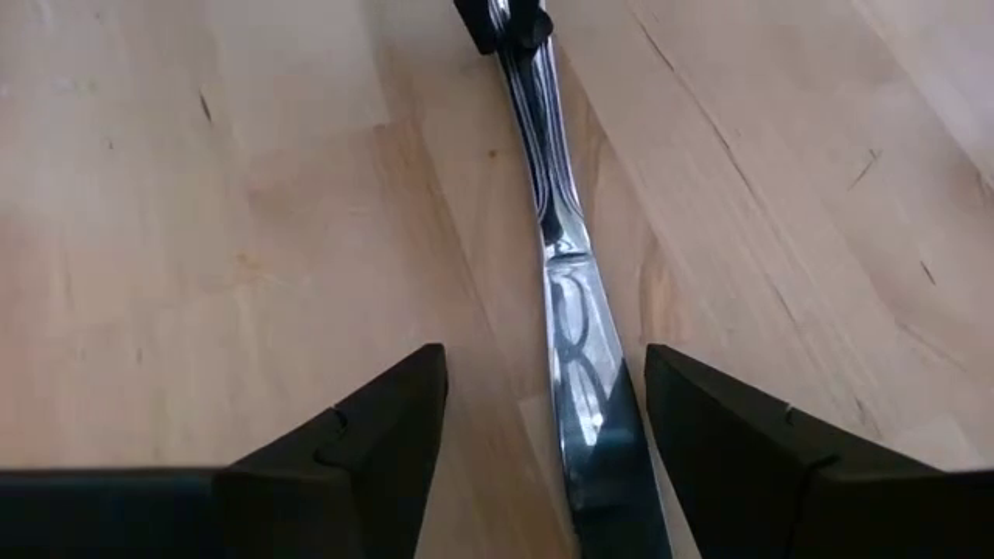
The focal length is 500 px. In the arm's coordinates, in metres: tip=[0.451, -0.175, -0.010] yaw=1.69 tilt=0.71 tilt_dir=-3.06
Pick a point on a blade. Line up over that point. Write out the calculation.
Blade: at (578, 390)
Where the gripper would land: (547, 371)
Offset right in the picture ~ 0.007 m
Offset up in the picture ~ -0.004 m
Picture right, in the arm's axes = (cos(yaw), sin(yaw)) = (cos(1.69), sin(1.69)) = (-0.119, 0.993)
Picture up, in the arm's axes = (-sin(yaw), cos(yaw)) = (-0.993, -0.119)
Move = offset right * picture right + offset up * picture up = 0.007 * (-0.119, 0.993) + (-0.004) * (-0.993, -0.119) = (0.003, 0.007) m
Goal = tip + move = (0.451, -0.175) + (0.003, 0.007) = (0.454, -0.168) m
Distance to move = sqrt(0.003**2 + 0.007**2) = 0.008 m
Lined up already (within 0.02 m)? 0.008 < 0.02, so yes
